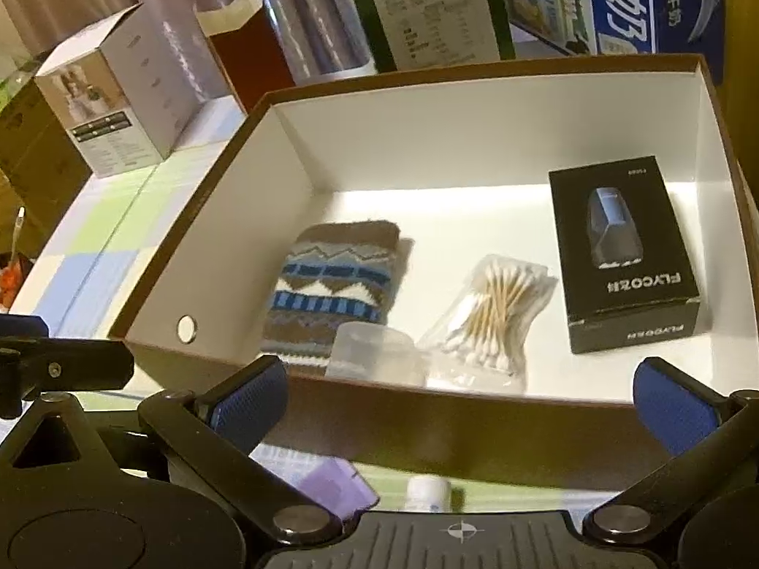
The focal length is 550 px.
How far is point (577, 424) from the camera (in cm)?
20.1
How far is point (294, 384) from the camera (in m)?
0.23
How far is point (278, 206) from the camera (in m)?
0.44
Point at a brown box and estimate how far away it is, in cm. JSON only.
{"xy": [14, 162], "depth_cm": 94.0}
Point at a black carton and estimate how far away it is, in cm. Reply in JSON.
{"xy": [627, 274], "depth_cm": 30.9}
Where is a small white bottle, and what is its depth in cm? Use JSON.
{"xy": [427, 491], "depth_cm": 26.9}
